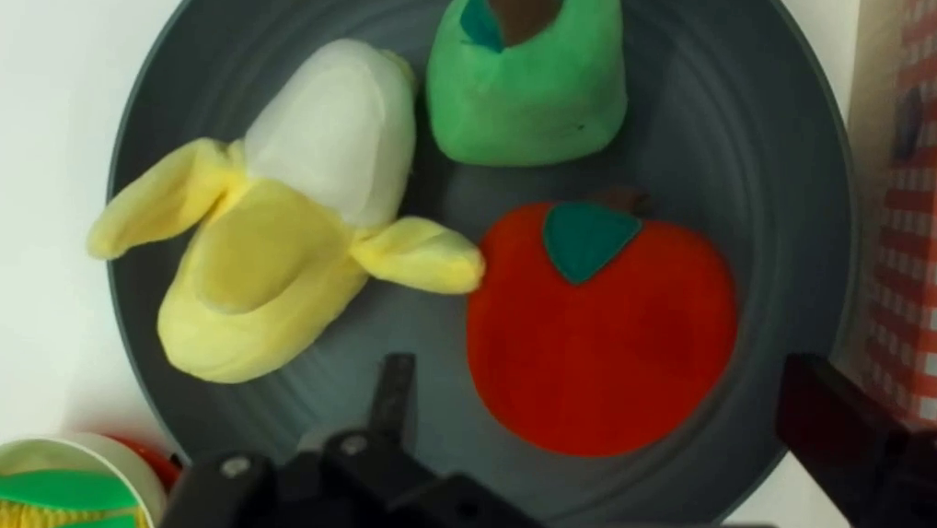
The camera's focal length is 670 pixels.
how wide is the red plush, more than 3.3 cm?
[A] No
[B] Yes
B
Range to the red plush?
[A] 28 cm
[B] 19 cm
B
Where along the depth axis is the plate, counting from the camera?
[A] 38 cm
[B] 15 cm
[C] 24 cm
[D] 62 cm
C
Estimate how far the red plush near (599,353) lies from the plate near (746,141) in the physical scene.
[A] 11 cm
[B] 6 cm
[C] 33 cm
[D] 19 cm
A
